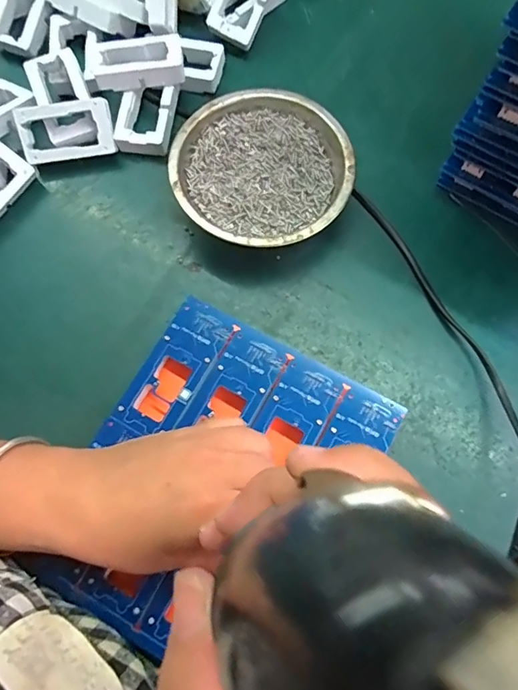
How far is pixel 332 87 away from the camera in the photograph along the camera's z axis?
0.406 m

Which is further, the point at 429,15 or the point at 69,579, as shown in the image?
the point at 429,15

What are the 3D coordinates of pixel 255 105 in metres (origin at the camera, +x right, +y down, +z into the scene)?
(-0.003, -0.180, 0.357)

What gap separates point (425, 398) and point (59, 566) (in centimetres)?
24.9

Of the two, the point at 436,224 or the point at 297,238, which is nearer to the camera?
the point at 297,238

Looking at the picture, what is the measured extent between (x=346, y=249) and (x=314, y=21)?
22.6 centimetres

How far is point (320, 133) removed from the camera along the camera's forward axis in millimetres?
354

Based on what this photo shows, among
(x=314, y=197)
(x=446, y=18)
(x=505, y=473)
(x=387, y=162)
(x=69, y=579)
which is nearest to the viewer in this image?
(x=69, y=579)

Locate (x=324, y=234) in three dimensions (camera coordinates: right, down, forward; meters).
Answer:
(0.050, -0.084, 0.362)

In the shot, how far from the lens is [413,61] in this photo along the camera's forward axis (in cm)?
41.9

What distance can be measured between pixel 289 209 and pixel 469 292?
0.145 meters

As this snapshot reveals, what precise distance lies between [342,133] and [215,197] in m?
0.102

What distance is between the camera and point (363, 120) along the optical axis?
40.1cm

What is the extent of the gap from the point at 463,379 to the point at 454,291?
66 millimetres

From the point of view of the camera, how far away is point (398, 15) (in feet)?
1.415

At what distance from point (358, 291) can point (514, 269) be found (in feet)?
0.380

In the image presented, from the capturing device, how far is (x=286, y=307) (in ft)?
1.118

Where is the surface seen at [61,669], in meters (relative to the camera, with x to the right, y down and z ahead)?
(-0.077, 0.126, 0.184)

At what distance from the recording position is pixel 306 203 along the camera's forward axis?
13.39 inches

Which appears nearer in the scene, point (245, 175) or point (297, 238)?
point (297, 238)

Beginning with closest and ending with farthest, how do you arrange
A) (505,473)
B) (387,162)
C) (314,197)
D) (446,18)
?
(505,473) < (314,197) < (387,162) < (446,18)

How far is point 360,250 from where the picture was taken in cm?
35.9

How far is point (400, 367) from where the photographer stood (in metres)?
0.329
